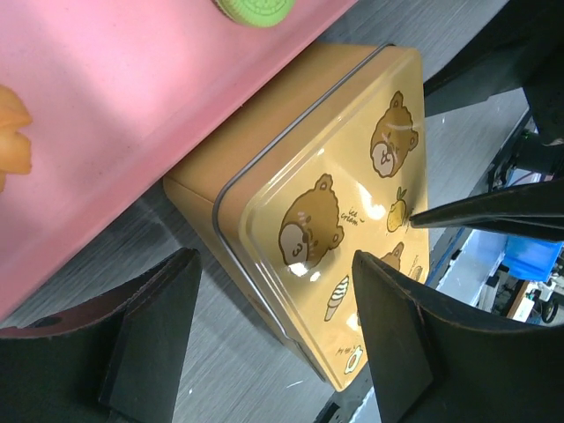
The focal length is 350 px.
Q1. How far am I from the green cookie located at (263, 13), measured at the fingertips (cm)? Roughly is fine. Just the number.
A1. 10

Q2. Tell me the sideways offset of the bear-print tin lid located at (349, 189) relative to the end effector. In cm, please. Roughly is fine. Just the number. Positive means right.
A2. 3

Q3. am i left of the tan box located at (310, 178)
A3. yes

